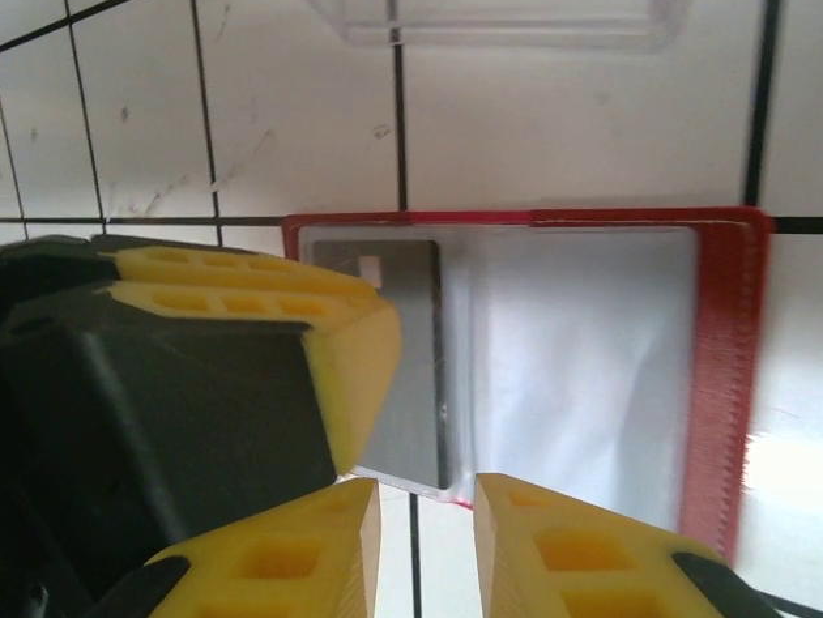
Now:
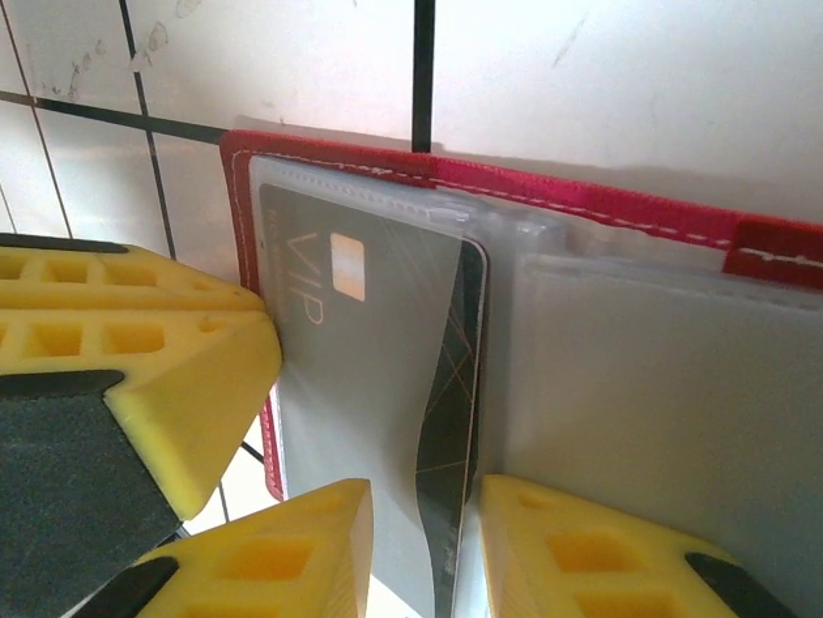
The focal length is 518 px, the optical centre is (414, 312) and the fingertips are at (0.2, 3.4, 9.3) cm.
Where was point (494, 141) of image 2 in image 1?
[439, 200]
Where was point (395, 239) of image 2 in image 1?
[396, 251]
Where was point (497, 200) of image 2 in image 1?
[443, 225]
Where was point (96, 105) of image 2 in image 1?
[172, 215]
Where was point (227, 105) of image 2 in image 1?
[285, 203]
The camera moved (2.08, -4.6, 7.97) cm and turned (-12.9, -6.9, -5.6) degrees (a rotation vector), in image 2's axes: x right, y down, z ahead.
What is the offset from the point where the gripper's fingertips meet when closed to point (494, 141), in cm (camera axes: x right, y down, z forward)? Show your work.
Match in image 1: (439, 200)
Lens distortion: small
With the camera's turn undone = (439, 200) rotated by (12.9, 6.9, 5.6) degrees = (525, 73)
Shift in y = 73 - 141 = -68 px
Pixels from centre = 73 - 312 = -239 px
Depth = (focal length * move down - pixels from centre * move ahead) / shift = (518 * (-4.6) - (-239) * 7.97) / (-68) = (-2382.8 - (-1904.83)) / (-68) = -477.97 / (-68) = 7.0 cm
Right of the camera = (x - centre x) * depth / focal length = (494 - 414) * 7.0 / 518 = 1.1 cm
Down from the camera = (y - centre y) * depth / focal length = (141 - 312) * 7.0 / 518 = -2.3 cm
From the fingertips = (right, down, depth) - fingertips = (1.1, -2.3, 7.0) - (0.2, 3.4, 9.3) = (0.9, -5.7, -2.3) cm
If I closed now, would that point be between the fingertips? no
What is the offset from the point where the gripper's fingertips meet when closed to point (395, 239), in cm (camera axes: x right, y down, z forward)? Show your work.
Match in image 1: (396, 251)
Lens distortion: small
With the camera's turn undone = (396, 251) rotated by (12.9, 6.9, 5.6) degrees = (472, 129)
Shift in y = 129 - 239 = -110 px
Pixels from centre = 129 - 312 = -183 px
Depth = (focal length * move down - pixels from centre * move ahead) / shift = (518 * (-4.6) - (-183) * 7.97) / (-110) = (-2382.8 - (-1458.51)) / (-110) = -924.29 / (-110) = 8.4 cm
Right of the camera = (x - centre x) * depth / focal length = (395 - 414) * 8.4 / 518 = -0.3 cm
Down from the camera = (y - centre y) * depth / focal length = (239 - 312) * 8.4 / 518 = -1.2 cm
From the fingertips = (right, down, depth) - fingertips = (-0.3, -1.2, 8.4) - (0.2, 3.4, 9.3) = (-0.5, -4.6, -0.9) cm
If I closed now, would that point be between the fingertips? no
